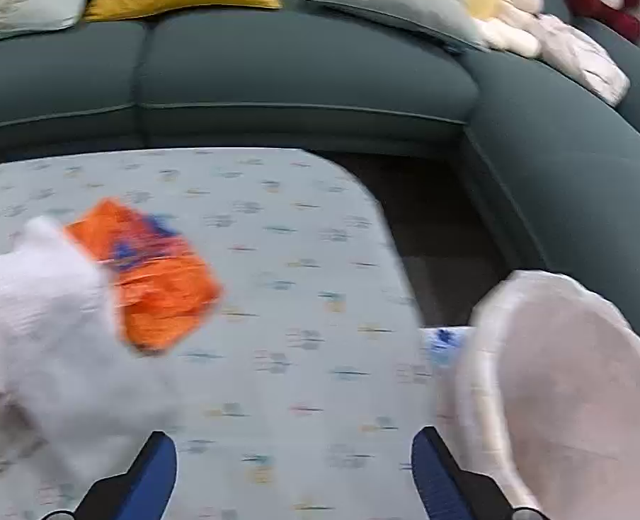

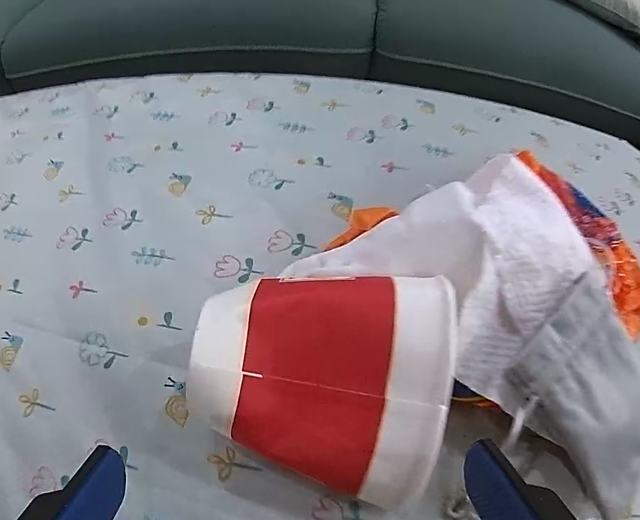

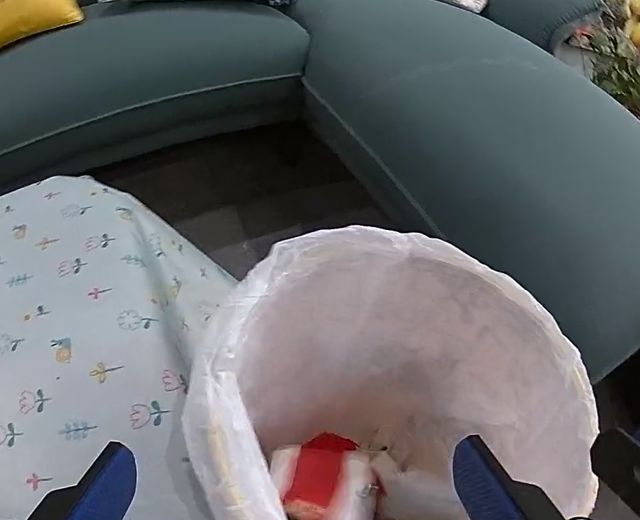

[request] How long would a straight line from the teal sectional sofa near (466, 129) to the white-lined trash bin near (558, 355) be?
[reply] 39.5 cm.
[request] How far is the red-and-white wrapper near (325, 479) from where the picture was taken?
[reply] 29.1 cm.
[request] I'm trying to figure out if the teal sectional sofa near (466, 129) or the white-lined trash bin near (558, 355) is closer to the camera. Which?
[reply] The white-lined trash bin.
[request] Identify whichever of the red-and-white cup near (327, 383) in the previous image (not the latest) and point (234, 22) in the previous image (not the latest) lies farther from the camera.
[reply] Point (234, 22) in the previous image (not the latest).
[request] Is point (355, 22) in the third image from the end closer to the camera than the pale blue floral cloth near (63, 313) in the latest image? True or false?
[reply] False.
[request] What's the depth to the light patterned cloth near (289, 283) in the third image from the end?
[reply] 32.5 cm.
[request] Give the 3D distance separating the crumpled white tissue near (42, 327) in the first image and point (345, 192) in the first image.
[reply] 29.2 cm.
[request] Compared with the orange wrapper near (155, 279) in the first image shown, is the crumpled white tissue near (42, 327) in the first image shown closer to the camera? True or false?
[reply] True.
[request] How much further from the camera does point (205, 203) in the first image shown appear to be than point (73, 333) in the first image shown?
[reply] 15.4 cm.
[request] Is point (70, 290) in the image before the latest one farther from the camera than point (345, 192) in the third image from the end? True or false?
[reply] False.
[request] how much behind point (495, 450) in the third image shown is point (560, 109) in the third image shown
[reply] 34.2 cm.
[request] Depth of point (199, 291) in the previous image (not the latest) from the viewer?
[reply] 20.4 cm.
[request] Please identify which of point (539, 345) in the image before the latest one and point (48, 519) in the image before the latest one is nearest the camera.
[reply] Point (48, 519) in the image before the latest one.
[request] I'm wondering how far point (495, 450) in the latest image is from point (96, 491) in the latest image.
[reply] 32.2 cm.
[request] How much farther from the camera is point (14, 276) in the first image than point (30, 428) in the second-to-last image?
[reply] 6.6 cm.
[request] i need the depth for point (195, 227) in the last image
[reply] 93.4 cm.
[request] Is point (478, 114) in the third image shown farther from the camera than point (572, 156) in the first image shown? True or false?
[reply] False.
